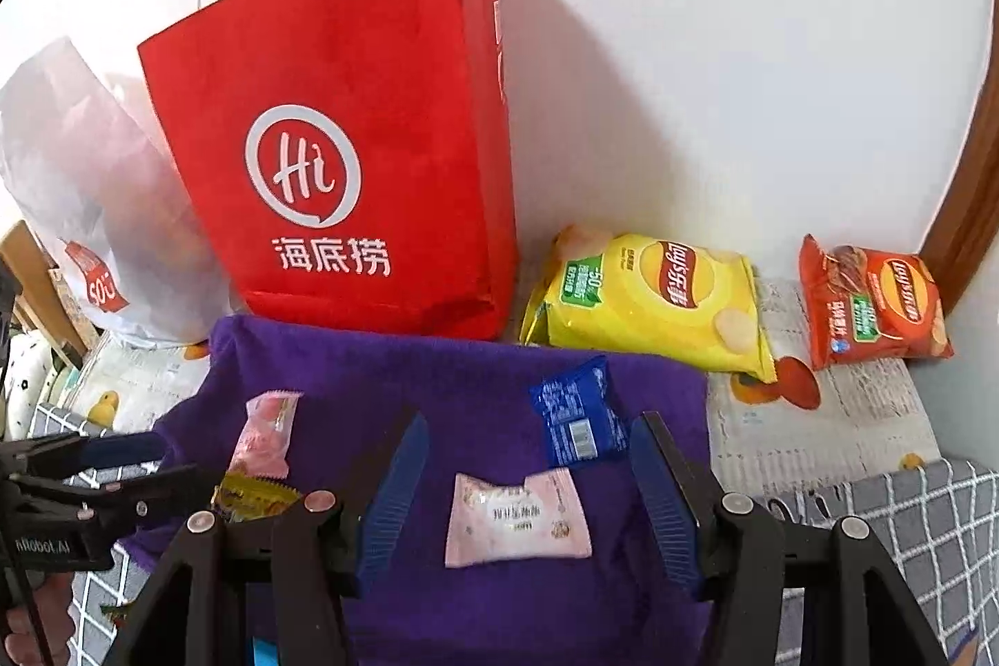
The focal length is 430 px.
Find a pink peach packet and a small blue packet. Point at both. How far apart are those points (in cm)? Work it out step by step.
Pink peach packet: pixel (267, 439), depth ≈ 23.3 cm
Small blue packet: pixel (579, 411), depth ≈ 24.7 cm
Gap in the image plane ≈ 20.4 cm
Depth gap = 24.7 - 23.3 = 1.4 cm
Straight-line distance = √(gap in the image plane² + depth gap²) = √(20.4² + 1.4²) = 20.4 cm
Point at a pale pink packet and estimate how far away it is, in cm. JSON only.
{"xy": [517, 518], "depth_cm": 20.6}
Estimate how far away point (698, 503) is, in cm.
7.1
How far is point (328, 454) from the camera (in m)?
0.247
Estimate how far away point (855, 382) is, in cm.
28.4
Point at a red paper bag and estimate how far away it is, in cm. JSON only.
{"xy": [355, 145], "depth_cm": 20.3}
